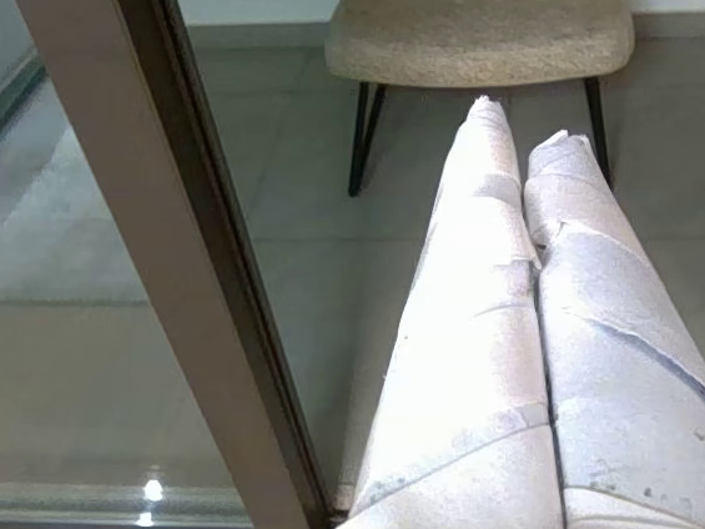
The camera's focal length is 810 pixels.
Where along the depth axis is pixel (353, 186), counting from the camera? (Unit: meters) Return JSON.
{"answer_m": 1.76}
Please give distance of pixel (362, 202) from pixel (660, 33). (Unit: meters) Return JSON.
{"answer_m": 0.95}
What's the camera depth reading for pixel (140, 387)? (Unit: meters) Return JSON.
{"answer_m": 1.00}
Checking: how far is pixel (691, 150) from my camera right now? (Unit: meters) Return JSON.
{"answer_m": 1.70}
Please determine how far apart pixel (140, 387) and pixel (353, 186) are. (Unit: meters) Return JSON.
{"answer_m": 0.86}
